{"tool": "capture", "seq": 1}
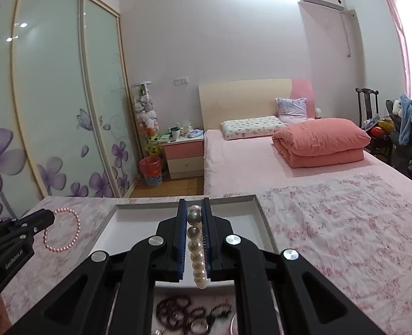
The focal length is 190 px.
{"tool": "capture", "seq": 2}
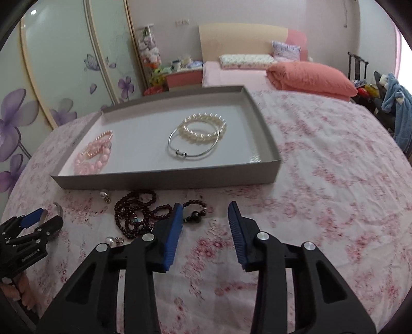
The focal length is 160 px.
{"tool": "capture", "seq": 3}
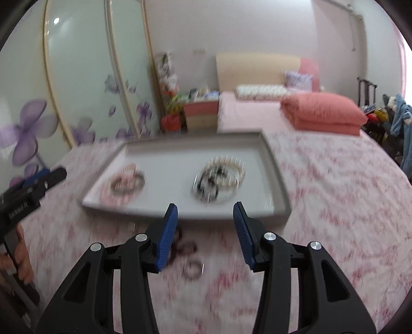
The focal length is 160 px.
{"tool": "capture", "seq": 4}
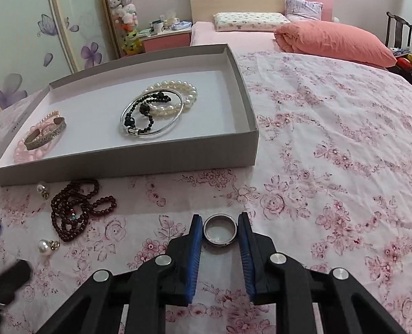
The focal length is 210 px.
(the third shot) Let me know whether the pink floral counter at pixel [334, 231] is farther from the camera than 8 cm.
yes

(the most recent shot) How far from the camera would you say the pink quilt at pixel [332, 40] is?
77.5 cm

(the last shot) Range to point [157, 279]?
6.7 cm

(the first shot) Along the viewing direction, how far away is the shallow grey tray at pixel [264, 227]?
31.0 cm

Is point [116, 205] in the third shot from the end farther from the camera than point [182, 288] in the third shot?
yes

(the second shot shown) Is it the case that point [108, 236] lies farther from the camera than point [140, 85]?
no

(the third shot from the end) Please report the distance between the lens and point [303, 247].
6.3 cm

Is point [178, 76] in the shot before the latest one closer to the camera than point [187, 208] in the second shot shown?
no

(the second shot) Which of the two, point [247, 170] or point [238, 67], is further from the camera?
point [238, 67]

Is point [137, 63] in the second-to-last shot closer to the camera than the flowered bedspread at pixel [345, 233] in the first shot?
no

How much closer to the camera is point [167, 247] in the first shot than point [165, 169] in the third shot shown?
21.3 cm

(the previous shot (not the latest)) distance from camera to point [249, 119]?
119.1 cm

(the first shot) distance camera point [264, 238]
29.7 cm

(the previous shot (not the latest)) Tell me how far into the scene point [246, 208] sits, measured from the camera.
20.2 cm

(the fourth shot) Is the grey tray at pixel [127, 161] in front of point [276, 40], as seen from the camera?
yes

